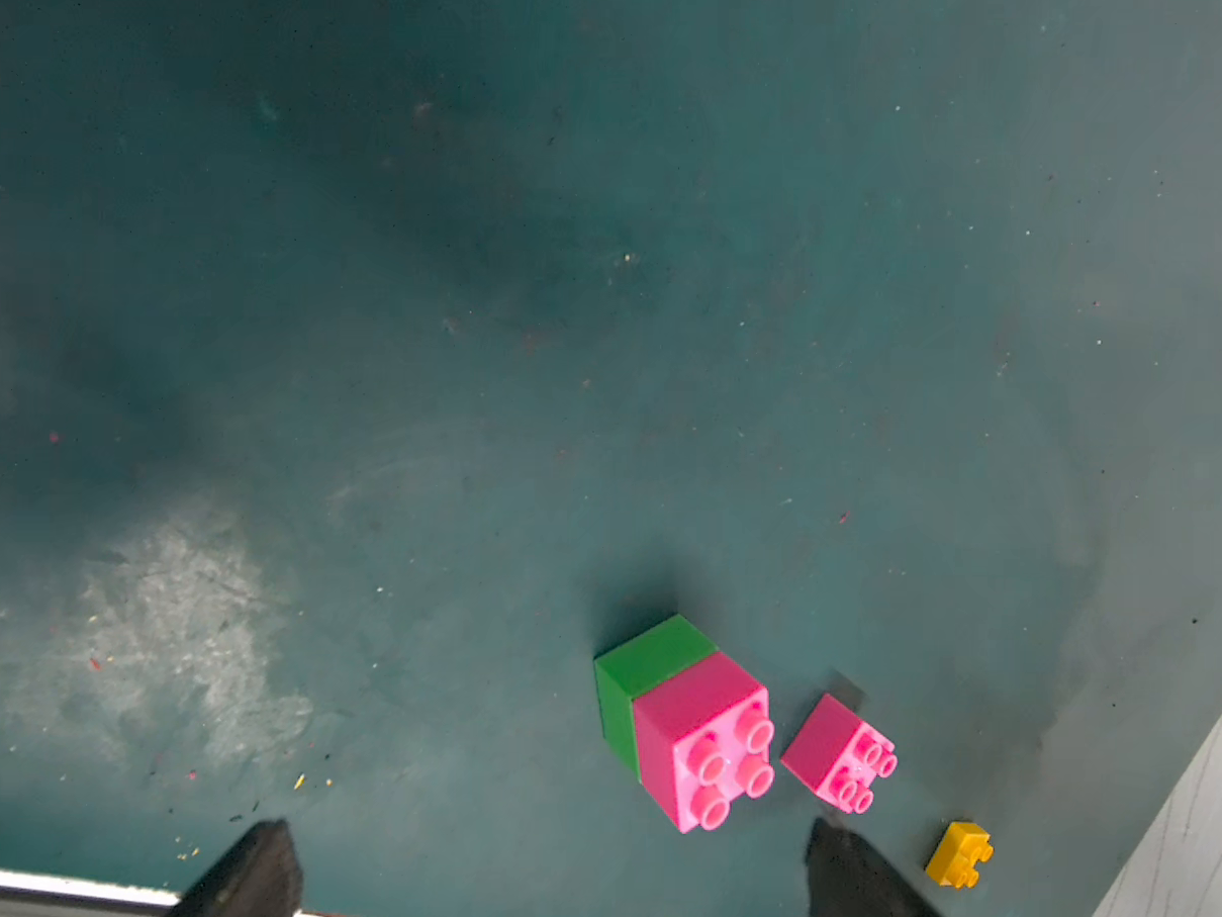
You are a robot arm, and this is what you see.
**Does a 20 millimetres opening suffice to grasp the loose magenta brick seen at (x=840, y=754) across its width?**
No.

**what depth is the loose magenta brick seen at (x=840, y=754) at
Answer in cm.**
I'd estimate 25.6 centimetres.

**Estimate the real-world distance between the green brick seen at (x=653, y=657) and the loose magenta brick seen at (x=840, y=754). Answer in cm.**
About 11.0 centimetres.

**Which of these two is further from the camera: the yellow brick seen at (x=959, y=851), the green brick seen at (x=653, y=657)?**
The yellow brick sits farther back.

